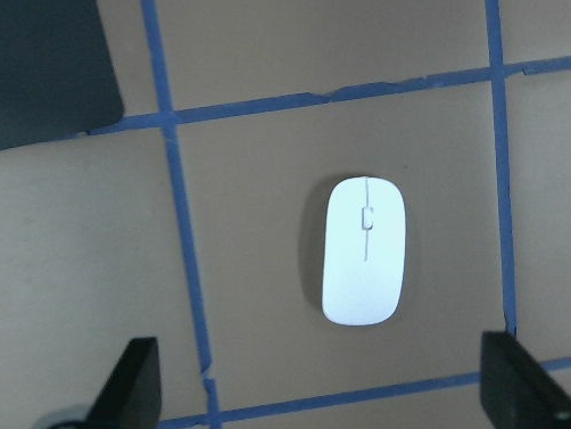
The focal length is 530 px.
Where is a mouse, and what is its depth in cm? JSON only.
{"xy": [364, 213], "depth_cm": 37.5}
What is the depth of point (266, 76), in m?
0.374
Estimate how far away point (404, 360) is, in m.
0.417
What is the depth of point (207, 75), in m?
0.372
